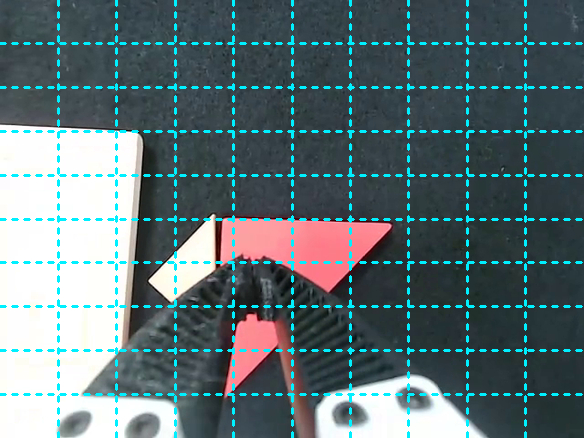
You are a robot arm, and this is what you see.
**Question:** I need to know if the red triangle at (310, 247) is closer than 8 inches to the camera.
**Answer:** yes

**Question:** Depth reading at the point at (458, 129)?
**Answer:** about 7.2 inches

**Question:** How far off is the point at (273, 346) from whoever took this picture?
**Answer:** about 6.3 inches

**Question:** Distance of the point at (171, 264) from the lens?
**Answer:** about 6.4 inches

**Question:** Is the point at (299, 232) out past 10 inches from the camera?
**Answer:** no

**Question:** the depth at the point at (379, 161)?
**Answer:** about 7.0 inches

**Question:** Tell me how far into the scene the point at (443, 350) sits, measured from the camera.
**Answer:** about 6.7 inches

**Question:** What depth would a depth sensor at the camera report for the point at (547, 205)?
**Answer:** about 7.2 inches

